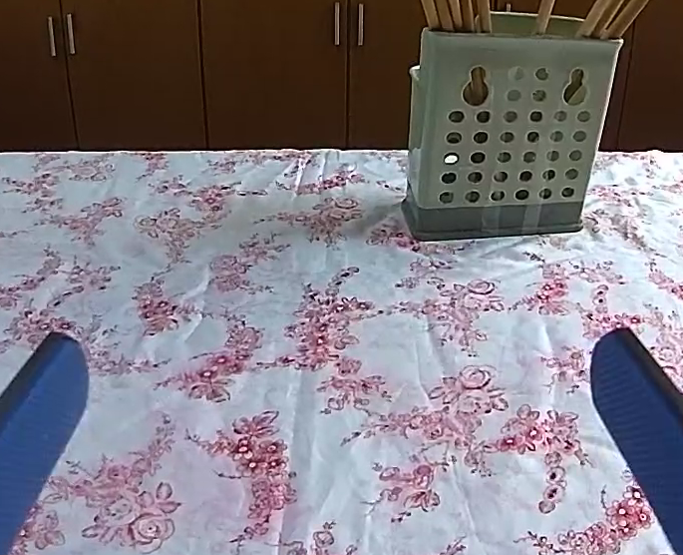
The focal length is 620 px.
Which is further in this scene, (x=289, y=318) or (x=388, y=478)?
(x=289, y=318)

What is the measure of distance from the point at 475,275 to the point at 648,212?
184 mm

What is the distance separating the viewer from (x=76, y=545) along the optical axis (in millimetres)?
211

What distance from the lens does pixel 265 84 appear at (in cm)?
150.3

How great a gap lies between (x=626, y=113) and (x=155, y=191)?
5.004 feet

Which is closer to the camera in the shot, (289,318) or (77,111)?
(289,318)

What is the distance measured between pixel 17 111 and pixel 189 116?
515 mm

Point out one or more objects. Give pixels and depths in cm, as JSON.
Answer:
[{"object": "pale green perforated holder", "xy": [508, 128], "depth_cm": 37.0}, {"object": "table", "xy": [246, 317], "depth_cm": 33.9}]

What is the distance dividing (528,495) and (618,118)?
5.296ft

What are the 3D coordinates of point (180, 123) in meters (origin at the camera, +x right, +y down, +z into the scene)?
(-0.428, -0.400, 1.550)

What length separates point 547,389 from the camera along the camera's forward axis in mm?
291

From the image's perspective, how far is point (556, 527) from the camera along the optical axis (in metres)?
0.226

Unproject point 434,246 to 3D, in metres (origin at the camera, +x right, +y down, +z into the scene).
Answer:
(0.062, -0.020, 0.406)

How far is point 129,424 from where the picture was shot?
0.883 feet

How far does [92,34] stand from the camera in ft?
4.589

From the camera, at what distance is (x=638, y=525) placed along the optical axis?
221 millimetres

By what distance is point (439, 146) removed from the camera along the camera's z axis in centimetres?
37.5

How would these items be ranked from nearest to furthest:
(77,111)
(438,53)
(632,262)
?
(438,53) < (632,262) < (77,111)
